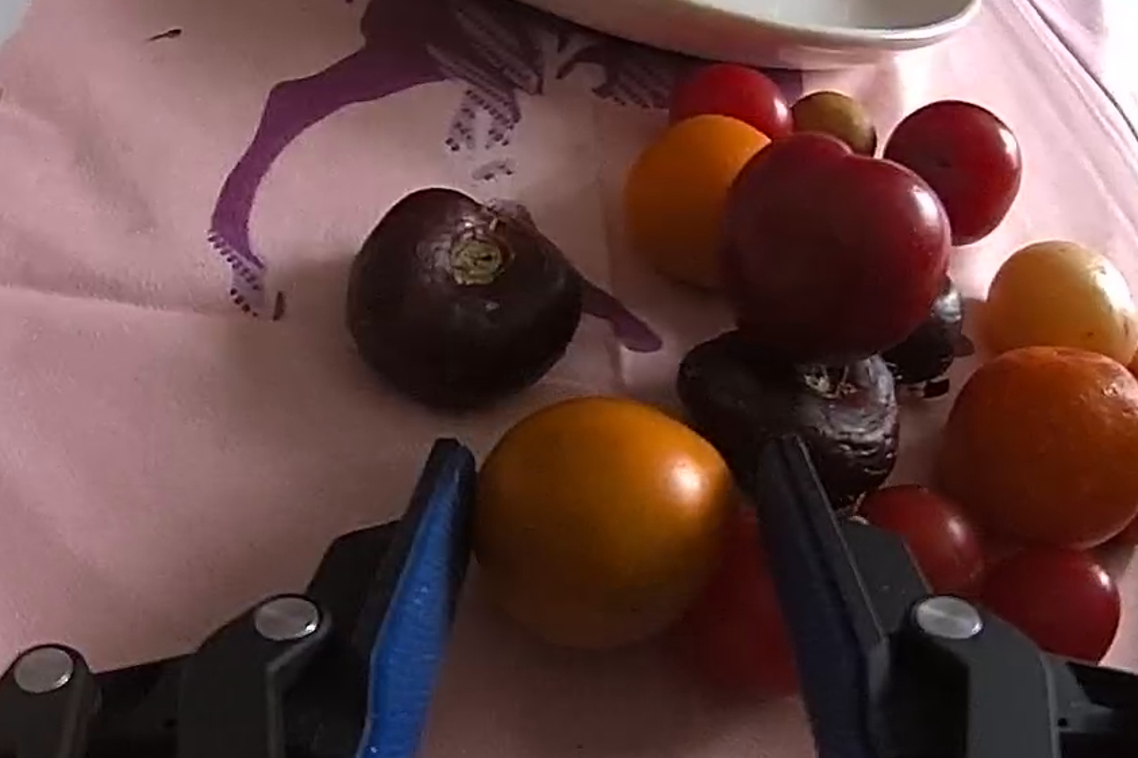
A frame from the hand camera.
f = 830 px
required jaw opening for the dark fruit located at (464, 304):
40mm
camera proximity the red fruit located at (952, 146) vs the dark fruit located at (464, 304):
The dark fruit
